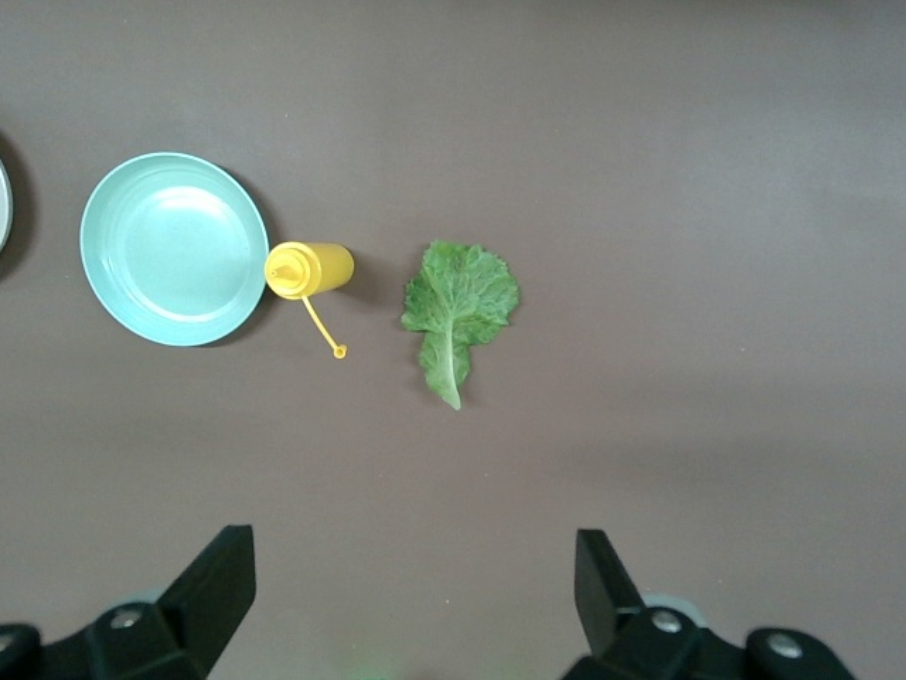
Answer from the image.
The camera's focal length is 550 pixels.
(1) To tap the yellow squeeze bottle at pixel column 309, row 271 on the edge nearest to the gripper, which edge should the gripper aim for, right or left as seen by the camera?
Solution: right
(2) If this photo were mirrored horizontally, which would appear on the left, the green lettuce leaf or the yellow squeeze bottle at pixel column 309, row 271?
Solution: the green lettuce leaf
